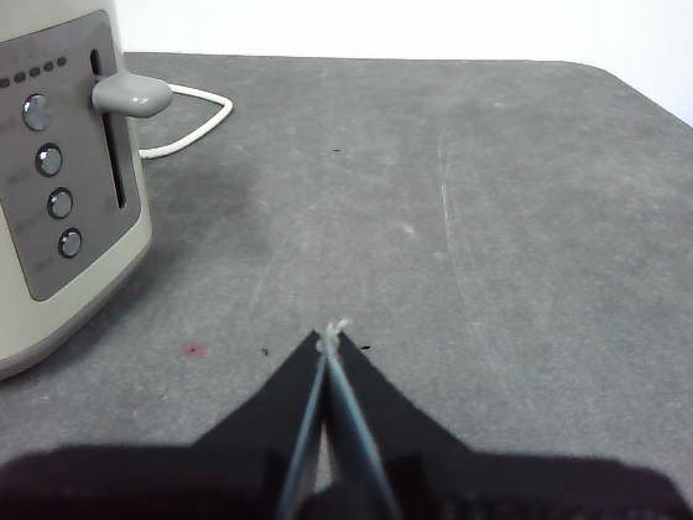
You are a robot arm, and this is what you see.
**Find the gripper displacement, left-right and up-down in the camera view, that aligns it with the button located at (36, 112). Give it in millimeters.**
117 to the left and 37 up

**How much further along its pointing direction must the tool tip go to reach the level of the button located at (36, 112)? Give it in millimeters. Number only.**
107

**Left or right: where is the toaster located at (42, 219) relative to the jaws?**
left

**What distance along the pointing axis separates the jaws from the toaster located at (42, 219)? Give it in millimeters. Number only.**
105

